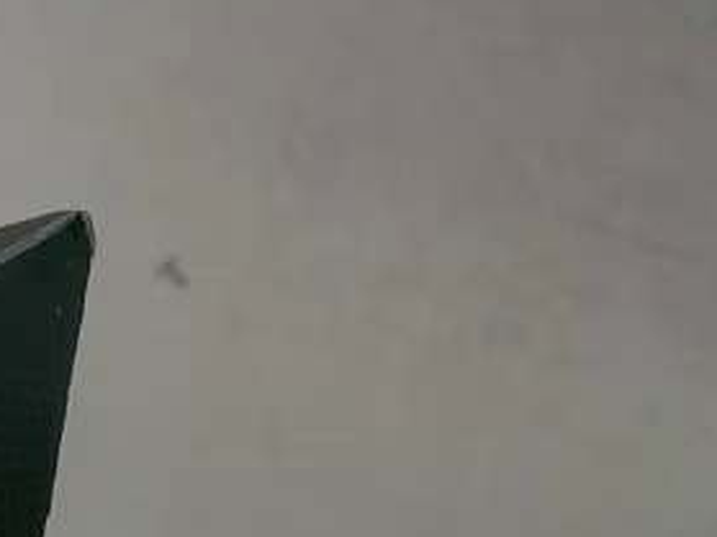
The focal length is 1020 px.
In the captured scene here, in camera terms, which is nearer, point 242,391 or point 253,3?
point 242,391

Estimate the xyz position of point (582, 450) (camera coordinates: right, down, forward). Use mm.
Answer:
(42, 34, 193)

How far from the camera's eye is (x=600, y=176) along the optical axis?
25.1 centimetres

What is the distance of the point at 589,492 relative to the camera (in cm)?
18.7

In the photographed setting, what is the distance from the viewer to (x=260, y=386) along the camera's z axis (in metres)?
0.20

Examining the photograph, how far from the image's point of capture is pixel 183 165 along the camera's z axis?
23.5 cm

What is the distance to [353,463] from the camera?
18.5cm

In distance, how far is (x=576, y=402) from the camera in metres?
0.20

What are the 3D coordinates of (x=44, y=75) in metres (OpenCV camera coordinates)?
(-0.078, -0.048, 0.250)

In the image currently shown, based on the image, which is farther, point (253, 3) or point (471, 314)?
point (253, 3)

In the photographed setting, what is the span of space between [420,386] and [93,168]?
91 millimetres

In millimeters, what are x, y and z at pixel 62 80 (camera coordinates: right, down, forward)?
(-74, -47, 250)

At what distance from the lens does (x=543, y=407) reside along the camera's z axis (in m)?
0.20

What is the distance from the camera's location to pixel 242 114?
25.1 centimetres

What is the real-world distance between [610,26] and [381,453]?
0.17 m

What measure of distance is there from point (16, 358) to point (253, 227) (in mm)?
143

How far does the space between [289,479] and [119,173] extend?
88 mm

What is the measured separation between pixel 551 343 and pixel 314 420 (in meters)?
0.05

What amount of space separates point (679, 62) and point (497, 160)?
79mm

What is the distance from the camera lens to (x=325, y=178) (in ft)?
0.78
